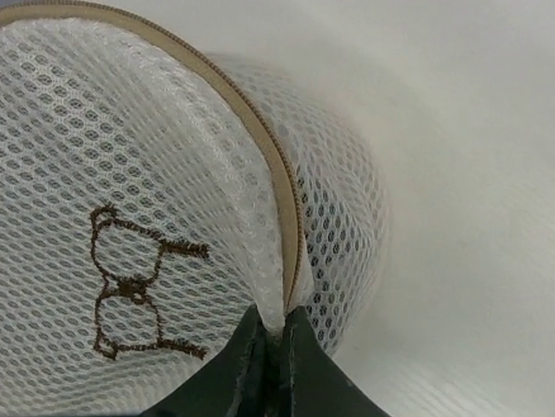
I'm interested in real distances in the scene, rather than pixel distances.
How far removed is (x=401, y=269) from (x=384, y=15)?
0.397 ft

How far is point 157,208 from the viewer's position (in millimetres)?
151

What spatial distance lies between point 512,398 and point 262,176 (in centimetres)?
17.1

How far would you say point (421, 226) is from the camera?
0.23 metres

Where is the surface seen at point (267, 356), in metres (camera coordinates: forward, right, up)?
(0.106, -0.002, -0.032)

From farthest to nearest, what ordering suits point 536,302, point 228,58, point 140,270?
point 228,58 > point 536,302 > point 140,270

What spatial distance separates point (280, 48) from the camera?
25.1 centimetres

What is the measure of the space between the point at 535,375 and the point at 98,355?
187 mm

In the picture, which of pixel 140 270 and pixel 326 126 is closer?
pixel 140 270

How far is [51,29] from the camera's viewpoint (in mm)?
143

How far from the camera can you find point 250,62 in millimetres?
254

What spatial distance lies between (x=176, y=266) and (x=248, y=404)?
0.08 metres

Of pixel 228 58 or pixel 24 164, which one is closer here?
pixel 24 164

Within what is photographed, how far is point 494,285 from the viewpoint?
22.1cm

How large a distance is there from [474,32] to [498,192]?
0.07 meters

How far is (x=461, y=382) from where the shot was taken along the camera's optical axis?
0.23 metres

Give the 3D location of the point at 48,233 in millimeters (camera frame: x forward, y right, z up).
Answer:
(161, -72, -8)

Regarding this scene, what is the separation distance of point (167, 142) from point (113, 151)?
0.02 m

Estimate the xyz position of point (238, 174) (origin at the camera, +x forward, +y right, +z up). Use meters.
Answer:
(0.131, -0.010, 0.009)

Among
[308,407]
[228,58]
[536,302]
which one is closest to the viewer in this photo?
[308,407]

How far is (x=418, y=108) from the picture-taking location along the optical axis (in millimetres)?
231

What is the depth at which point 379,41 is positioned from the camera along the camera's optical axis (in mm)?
236

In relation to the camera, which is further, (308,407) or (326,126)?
(326,126)
